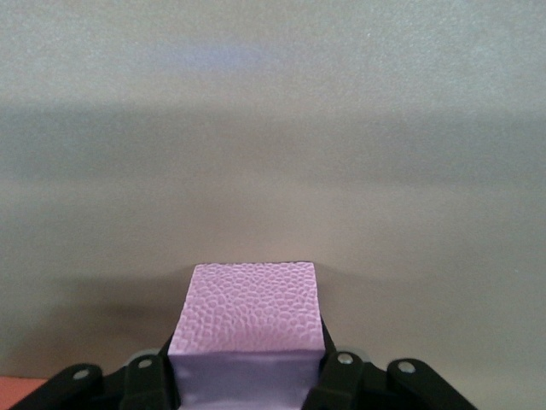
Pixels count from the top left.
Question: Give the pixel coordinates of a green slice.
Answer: I'd need a view that shows the green slice, and this one doesn't.

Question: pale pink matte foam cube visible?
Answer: yep

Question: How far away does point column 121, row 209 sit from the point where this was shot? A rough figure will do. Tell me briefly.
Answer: 158 mm or so.

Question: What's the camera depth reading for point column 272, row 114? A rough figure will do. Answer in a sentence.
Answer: The depth is 144 mm.

